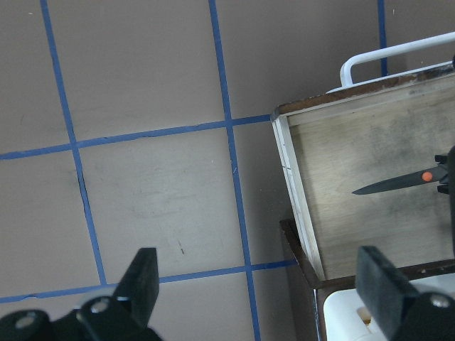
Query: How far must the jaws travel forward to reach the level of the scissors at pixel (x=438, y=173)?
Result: 20.9 cm
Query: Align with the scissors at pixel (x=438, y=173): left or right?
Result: right
